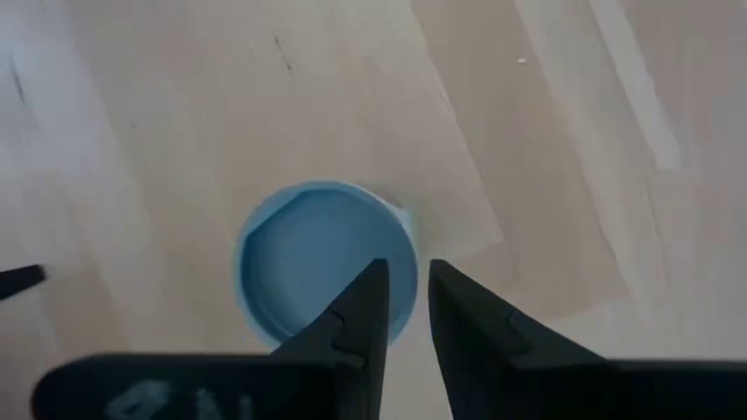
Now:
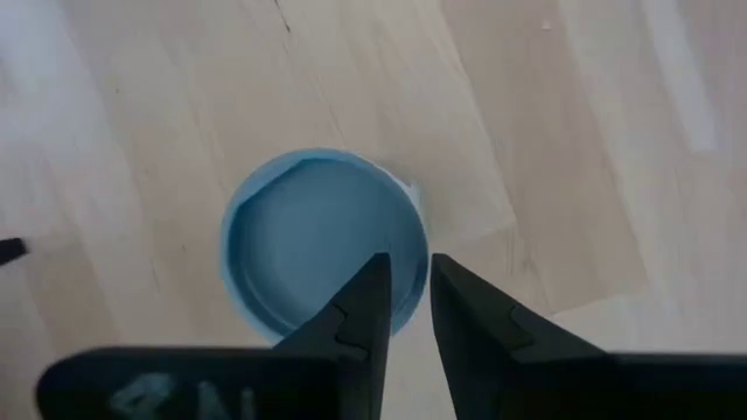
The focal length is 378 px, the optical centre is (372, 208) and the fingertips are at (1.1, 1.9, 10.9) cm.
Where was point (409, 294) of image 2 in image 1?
[404, 305]
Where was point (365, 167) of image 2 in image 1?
[361, 196]
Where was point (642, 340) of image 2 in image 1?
[626, 347]
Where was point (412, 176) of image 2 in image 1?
[403, 198]
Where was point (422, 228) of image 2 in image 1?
[412, 248]
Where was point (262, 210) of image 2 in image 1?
[269, 238]
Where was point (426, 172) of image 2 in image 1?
[417, 192]
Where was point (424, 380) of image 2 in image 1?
[422, 388]
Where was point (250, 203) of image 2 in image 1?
[258, 232]
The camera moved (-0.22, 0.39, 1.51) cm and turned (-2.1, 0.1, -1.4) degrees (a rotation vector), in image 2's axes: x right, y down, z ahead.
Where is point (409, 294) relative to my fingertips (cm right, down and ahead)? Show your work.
In image 1: (404, 305)
Lens distortion: small
With the camera's turn undone = (404, 305) rotated by (2.1, -0.1, 1.4) degrees = (401, 291)
Shift in x = 401 - 409 = -8 px, too small to triangulate
Depth by eye ~ 11.9 cm
Right of the camera = (x - centre x) * depth / focal length = (409 - 372) * 11.9 / 378 = 1.2 cm
Down from the camera = (y - centre y) * depth / focal length = (294 - 208) * 11.9 / 378 = 2.7 cm
From the fingertips = (right, down, depth) - fingertips = (1.2, 2.7, 11.9) - (1.1, 1.9, 10.9) = (0.1, 0.8, 1.0) cm
Between the fingers? maybe
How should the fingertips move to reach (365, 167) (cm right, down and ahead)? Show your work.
In image 1: (361, 196)
Lens distortion: small
With the camera's turn undone = (361, 196) rotated by (2.1, -0.1, 1.4) degrees = (361, 182)
Shift in y = 182 - 167 = 15 px
Pixels from centre = 182 - 208 = -26 px
Depth = (focal length * move down - pixels from centre * move ahead) / shift = (378 * 0.39 - (-26) * 1.51) / 15 = (147.42 - (-39.26)) / 15 = 186.68 / 15 = 12.4 cm
Right of the camera = (x - centre x) * depth / focal length = (365 - 372) * 12.4 / 378 = -0.2 cm
Down from the camera = (y - centre y) * depth / focal length = (167 - 208) * 12.4 / 378 = -1.3 cm
From the fingertips = (right, down, depth) - fingertips = (-0.2, -1.3, 12.4) - (1.1, 1.9, 10.9) = (-1.3, -3.2, 1.5) cm
Between the fingers? no
